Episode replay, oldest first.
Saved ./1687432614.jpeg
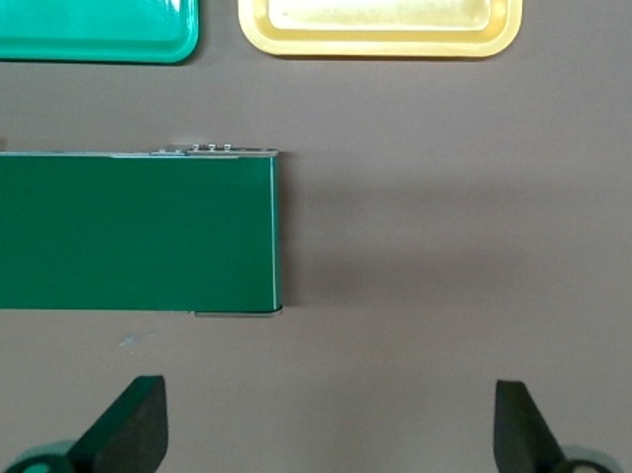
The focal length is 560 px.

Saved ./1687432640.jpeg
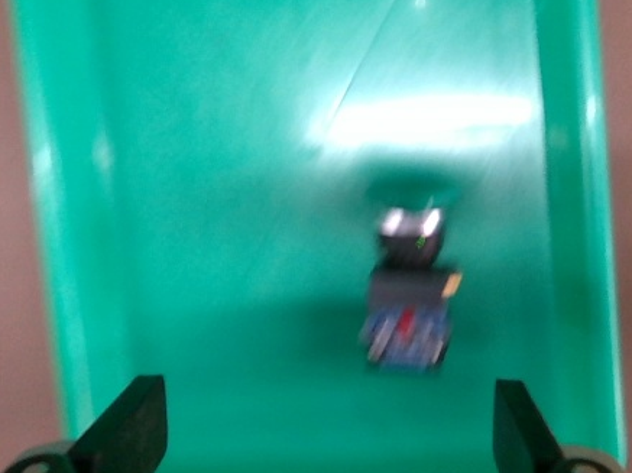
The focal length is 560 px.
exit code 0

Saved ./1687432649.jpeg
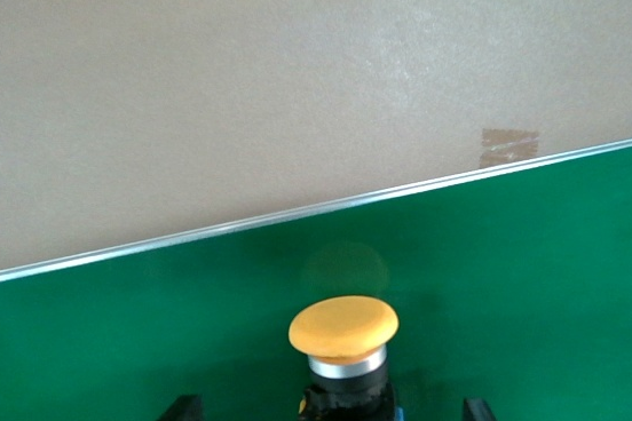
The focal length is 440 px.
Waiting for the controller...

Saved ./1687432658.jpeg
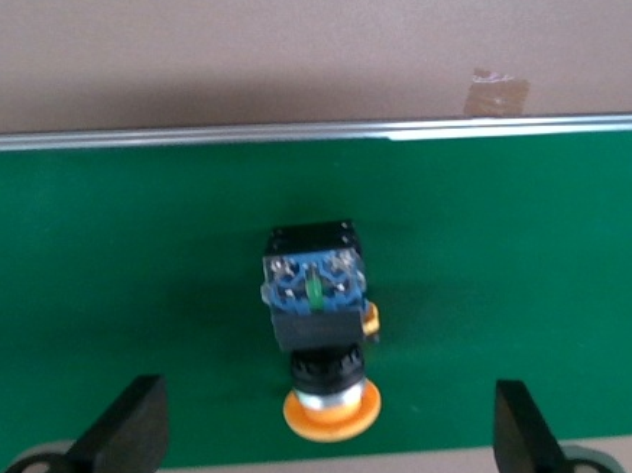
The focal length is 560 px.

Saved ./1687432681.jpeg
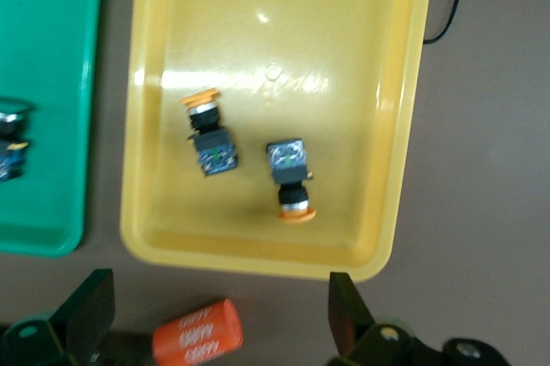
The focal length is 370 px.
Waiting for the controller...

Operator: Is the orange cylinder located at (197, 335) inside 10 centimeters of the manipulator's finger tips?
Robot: No
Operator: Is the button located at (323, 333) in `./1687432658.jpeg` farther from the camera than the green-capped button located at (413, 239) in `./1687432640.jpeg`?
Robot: No
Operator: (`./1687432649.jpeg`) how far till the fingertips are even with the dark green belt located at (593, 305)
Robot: 1.2 centimeters
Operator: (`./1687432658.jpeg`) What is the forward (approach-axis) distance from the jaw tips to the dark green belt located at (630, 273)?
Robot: 6.9 centimeters
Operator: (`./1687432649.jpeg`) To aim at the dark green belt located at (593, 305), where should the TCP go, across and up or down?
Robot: Right 10.0 centimeters and up 3.6 centimeters
